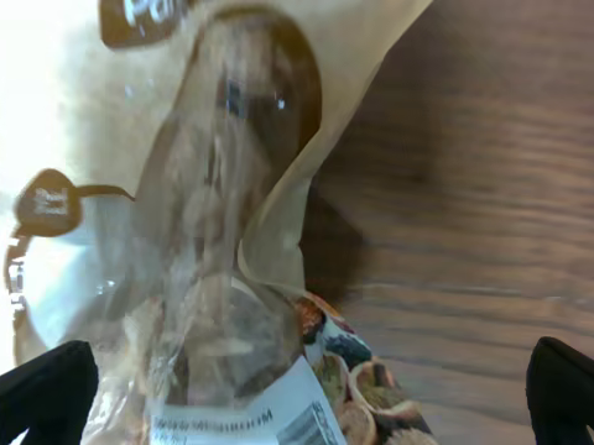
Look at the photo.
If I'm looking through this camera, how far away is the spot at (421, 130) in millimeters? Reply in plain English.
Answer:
Close to 147 millimetres.
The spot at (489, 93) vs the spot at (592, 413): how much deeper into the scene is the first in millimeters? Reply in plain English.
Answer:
Around 75 millimetres, I think.
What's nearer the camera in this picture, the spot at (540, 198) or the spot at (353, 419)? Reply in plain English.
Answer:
Closer: the spot at (353, 419)
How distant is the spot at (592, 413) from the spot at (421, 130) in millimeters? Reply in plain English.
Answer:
Best guess: 101 millimetres.
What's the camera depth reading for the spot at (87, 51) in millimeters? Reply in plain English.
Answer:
I'd estimate 132 millimetres.
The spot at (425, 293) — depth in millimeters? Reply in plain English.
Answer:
152 millimetres.
